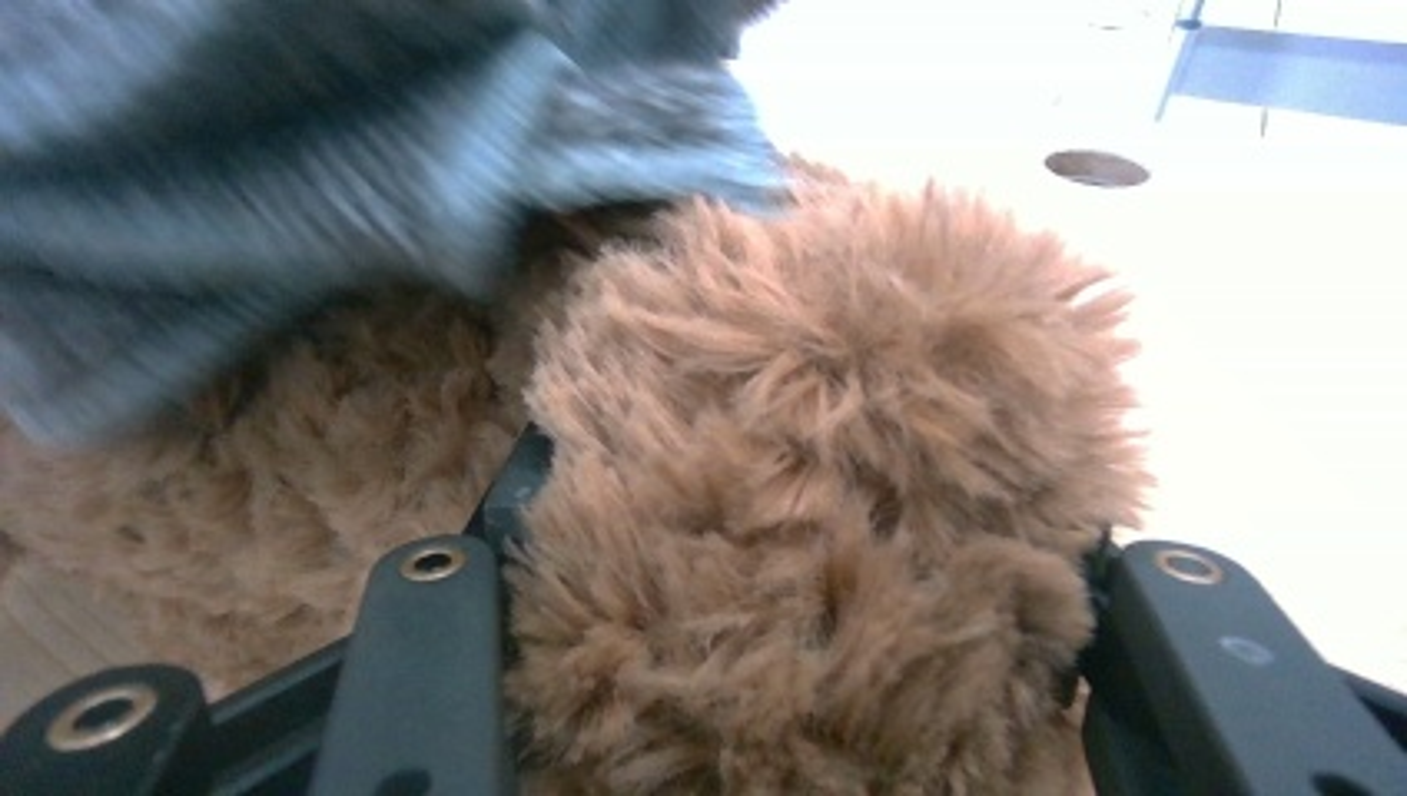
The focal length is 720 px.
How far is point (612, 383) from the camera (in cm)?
7.5
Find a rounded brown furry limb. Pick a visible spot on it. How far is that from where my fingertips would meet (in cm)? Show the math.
Where the fingertips would meet: at (759, 439), depth ~ 11.2 cm
Rounded brown furry limb: at (827, 396), depth ~ 7.0 cm
Ahead = object depth - fingertip depth = 7.0 - 11.2 = -4.2 cm
Right of the fingertips ~ 0.3 cm
Down from the fingertips ~ -0.7 cm
Straight-line distance = sqrt(ahead**2 + right**2 + down**2) = sqrt((-4.2)**2 + 0.3**2 + (-0.7)**2) = 4.3 cm
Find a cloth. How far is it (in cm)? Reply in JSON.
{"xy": [406, 111], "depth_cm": 7.8}
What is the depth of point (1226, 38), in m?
1.459
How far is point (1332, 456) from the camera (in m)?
0.206
